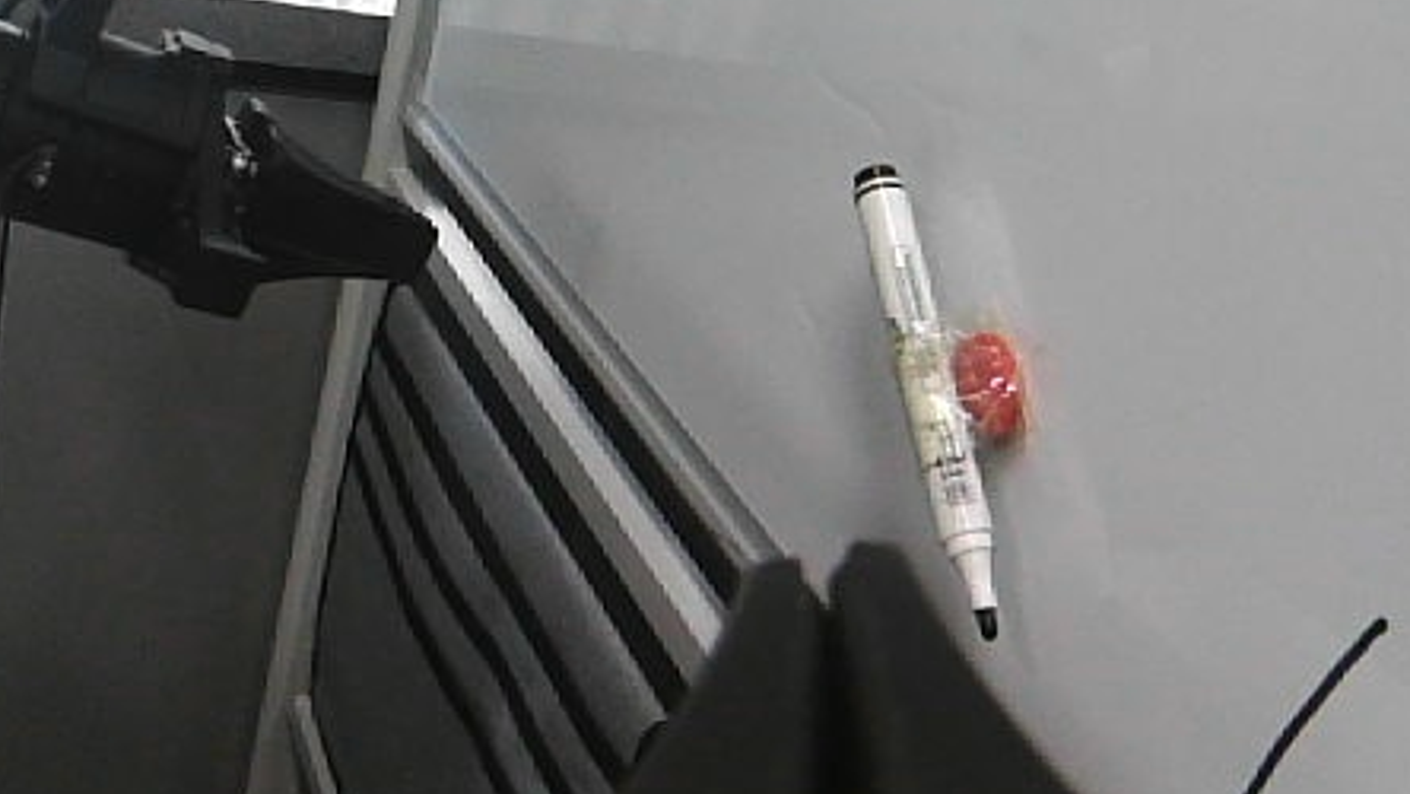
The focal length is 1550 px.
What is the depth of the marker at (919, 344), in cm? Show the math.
Actual size ~ 13.4 cm
Edge pixels: (874, 165), (993, 640)
Size in pixels = sqrt((993 - 874)**2 + (640 - 165)**2) = 490 px
Distance from the camera = focal length * actual size / size in pixels = 1550 * 13.4 / 490 = 42.4 cm
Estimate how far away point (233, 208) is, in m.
0.47
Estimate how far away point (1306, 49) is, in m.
0.34
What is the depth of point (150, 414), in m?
0.99
